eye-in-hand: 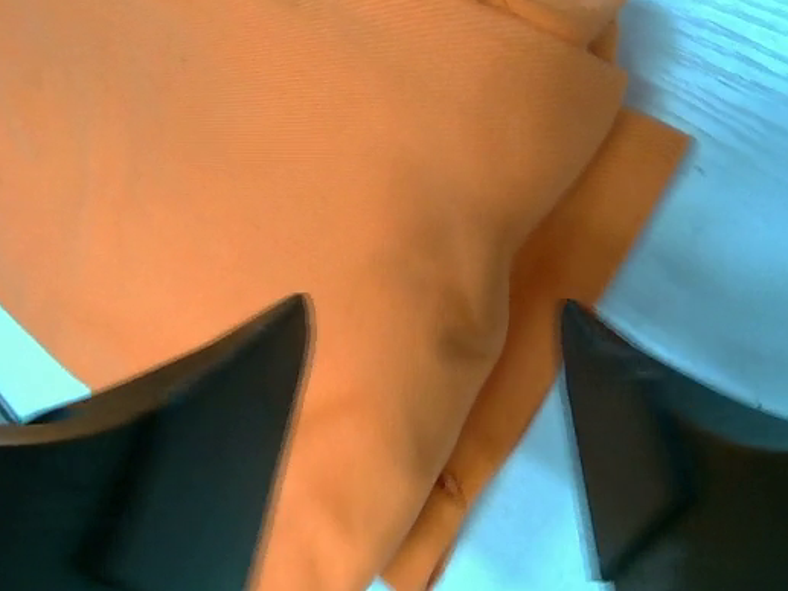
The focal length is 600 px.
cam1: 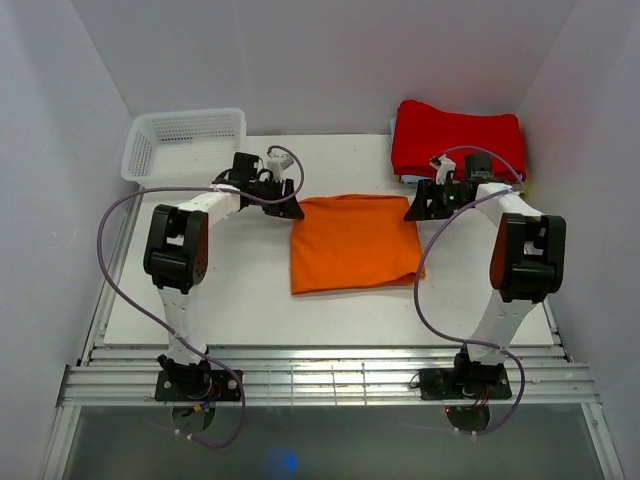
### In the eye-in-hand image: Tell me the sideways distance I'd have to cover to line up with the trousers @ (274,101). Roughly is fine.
Left by 54mm.

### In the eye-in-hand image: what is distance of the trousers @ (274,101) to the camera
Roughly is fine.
194mm.

